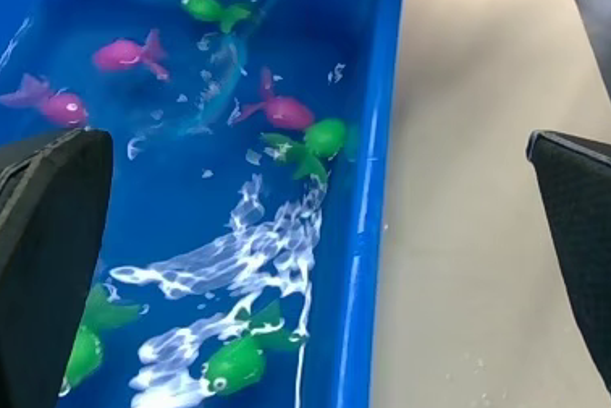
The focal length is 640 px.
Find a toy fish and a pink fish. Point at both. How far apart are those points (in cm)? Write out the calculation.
Toy fish: pixel (123, 54), depth ≈ 30.2 cm
Pink fish: pixel (63, 107), depth ≈ 28.5 cm
Gap in the image plane ≈ 3.4 cm
Depth gap = 30.2 - 28.5 = 1.7 cm
Distance = sqrt(gap in the image plane^2 + depth gap^2) = sqrt(3.4^2 + 1.7^2) = 3.8 cm
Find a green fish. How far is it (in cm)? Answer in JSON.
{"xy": [102, 316], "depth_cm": 22.0}
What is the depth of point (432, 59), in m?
0.352
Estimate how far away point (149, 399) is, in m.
0.204
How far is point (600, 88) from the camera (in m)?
0.365
